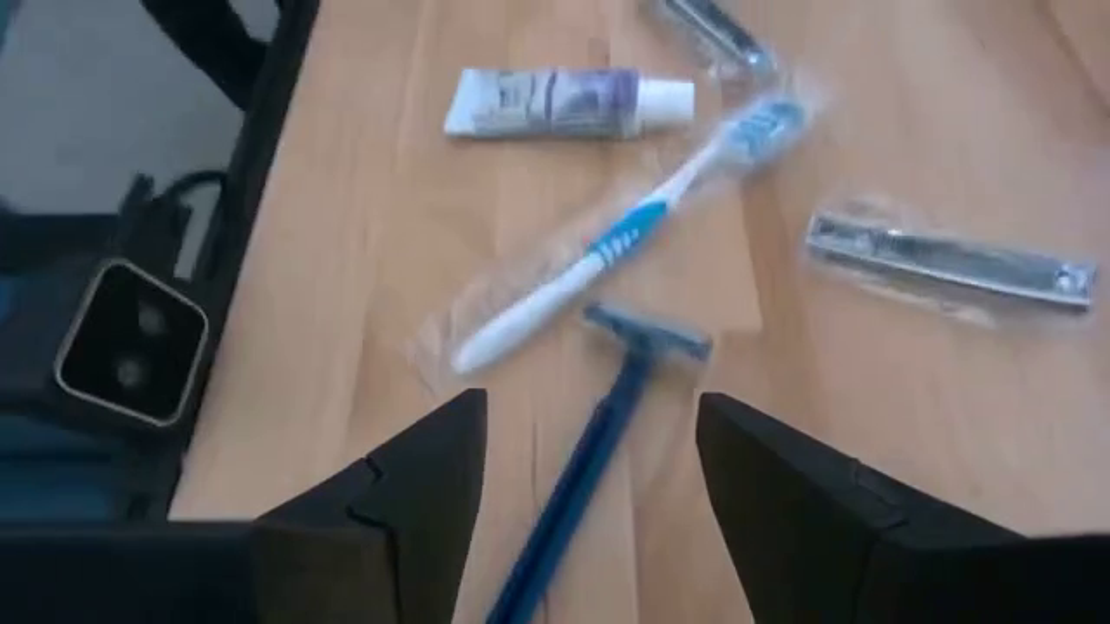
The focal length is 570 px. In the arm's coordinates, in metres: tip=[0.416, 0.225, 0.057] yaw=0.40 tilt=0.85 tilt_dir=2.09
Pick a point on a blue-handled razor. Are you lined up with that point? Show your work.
Blue-handled razor: at (590, 441)
Where the gripper would land, going straight down: (617, 480)
Error right in the image ≈ -0.007 m
Error up in the image ≈ 0.011 m
Image right, in the arm's axes = (cos(yaw), sin(yaw)) = (cos(0.40), sin(0.40)) = (0.921, 0.389)
Image up, in the arm's axes = (-sin(yaw), cos(yaw)) = (-0.389, 0.921)
Move = error right * image right + error up * image up = -0.007 * (0.921, 0.389) + 0.011 * (-0.389, 0.921) = (-0.011, 0.007) m
Target = tip + move = (0.416, 0.225) + (-0.011, 0.007) = (0.405, 0.232) m
Length of the move = sqrt((-0.011)^2 + 0.007^2) = 0.013 m
Lined up (within 0.02 m)? 0.013 < 0.02, so yes
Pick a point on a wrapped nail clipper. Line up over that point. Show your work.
Wrapped nail clipper: at (954, 260)
Where the gripper would land, going straight down: (617, 480)
Error right in the image ≈ 0.116 m
Error up in the image ≈ 0.068 m
Image right, in the arm's axes = (cos(yaw), sin(yaw)) = (cos(0.40), sin(0.40)) = (0.921, 0.389)
Image up, in the arm's axes = (-sin(yaw), cos(yaw)) = (-0.389, 0.921)
Move = error right * image right + error up * image up = 0.116 * (0.921, 0.389) + 0.068 * (-0.389, 0.921) = (0.080, 0.108) m
Target = tip + move = (0.416, 0.225) + (0.080, 0.108) = (0.496, 0.333) m
Length of the move = sqrt(0.080^2 + 0.108^2) = 0.134 m
Lined up already (within 0.02 m)? 0.134 >= 0.02, so no
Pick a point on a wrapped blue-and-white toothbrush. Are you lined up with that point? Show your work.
Wrapped blue-and-white toothbrush: at (618, 243)
Where the gripper would land, going straight down: (617, 480)
Error right in the image ≈ 0.004 m
Error up in the image ≈ 0.077 m
Image right, in the arm's axes = (cos(yaw), sin(yaw)) = (cos(0.40), sin(0.40)) = (0.921, 0.389)
Image up, in the arm's axes = (-sin(yaw), cos(yaw)) = (-0.389, 0.921)
Move = error right * image right + error up * image up = 0.004 * (0.921, 0.389) + 0.077 * (-0.389, 0.921) = (-0.026, 0.072) m
Target = tip + move = (0.416, 0.225) + (-0.026, 0.072) = (0.390, 0.297) m
Length of the move = sqrt((-0.026)^2 + 0.072^2) = 0.077 m
Lined up (within 0.02 m)? 0.077 >= 0.02, so no
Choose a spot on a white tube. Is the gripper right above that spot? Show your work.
White tube: at (564, 101)
Where the gripper would land, going straight down: (617, 480)
Error right in the image ≈ -0.013 m
Error up in the image ≈ 0.140 m
Image right, in the arm's axes = (cos(yaw), sin(yaw)) = (cos(0.40), sin(0.40)) = (0.921, 0.389)
Image up, in the arm's axes = (-sin(yaw), cos(yaw)) = (-0.389, 0.921)
Move = error right * image right + error up * image up = -0.013 * (0.921, 0.389) + 0.140 * (-0.389, 0.921) = (-0.066, 0.124) m
Target = tip + move = (0.416, 0.225) + (-0.066, 0.124) = (0.350, 0.349) m
Length of the move = sqrt((-0.066)^2 + 0.124^2) = 0.140 m
Lined up (within 0.02 m)? 0.140 >= 0.02, so no
